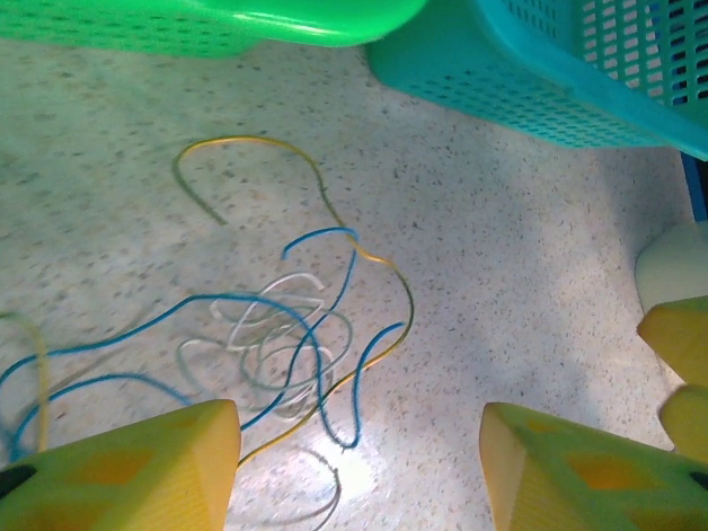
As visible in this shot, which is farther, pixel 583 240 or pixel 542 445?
pixel 583 240

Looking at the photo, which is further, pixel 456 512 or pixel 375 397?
pixel 456 512

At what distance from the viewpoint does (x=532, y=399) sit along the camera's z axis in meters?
0.306

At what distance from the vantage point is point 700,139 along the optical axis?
0.760 ft

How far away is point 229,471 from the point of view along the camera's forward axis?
0.291 ft

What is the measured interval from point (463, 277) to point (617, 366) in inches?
7.67

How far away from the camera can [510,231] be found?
0.304 m

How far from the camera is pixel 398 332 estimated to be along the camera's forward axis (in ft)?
0.810

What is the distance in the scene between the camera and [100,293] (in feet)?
0.556

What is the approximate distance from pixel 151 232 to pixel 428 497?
0.675 feet

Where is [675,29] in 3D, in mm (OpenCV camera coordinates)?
(227, -166, 306)

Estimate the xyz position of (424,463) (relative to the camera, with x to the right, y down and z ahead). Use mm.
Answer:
(40, 114, 250)

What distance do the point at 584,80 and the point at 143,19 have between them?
0.530 ft

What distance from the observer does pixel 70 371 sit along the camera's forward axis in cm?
16.3

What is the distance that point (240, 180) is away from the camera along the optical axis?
203 mm

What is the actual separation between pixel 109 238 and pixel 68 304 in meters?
0.029

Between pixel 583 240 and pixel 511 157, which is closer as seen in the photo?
pixel 511 157
